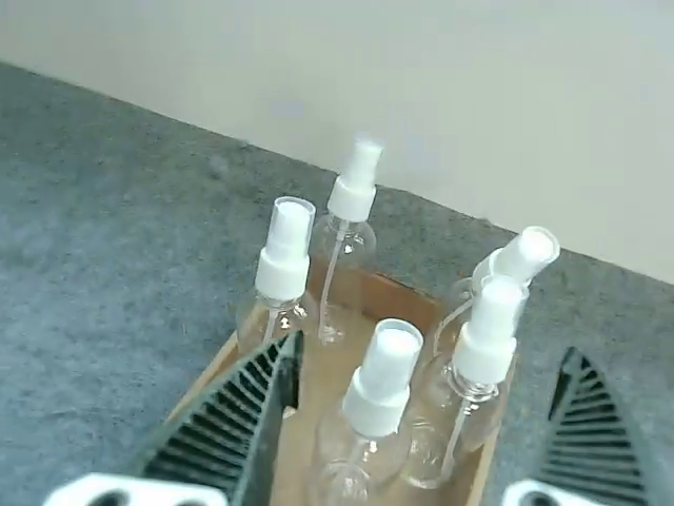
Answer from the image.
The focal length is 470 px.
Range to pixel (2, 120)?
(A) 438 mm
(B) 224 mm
A
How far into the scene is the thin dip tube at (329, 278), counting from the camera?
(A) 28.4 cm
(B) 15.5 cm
A
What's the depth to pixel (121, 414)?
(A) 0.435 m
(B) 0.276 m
B
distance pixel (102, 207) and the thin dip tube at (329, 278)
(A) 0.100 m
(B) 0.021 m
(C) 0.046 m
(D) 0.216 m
D
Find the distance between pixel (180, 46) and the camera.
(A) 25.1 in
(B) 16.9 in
B
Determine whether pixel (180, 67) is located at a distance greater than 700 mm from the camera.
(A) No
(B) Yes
A
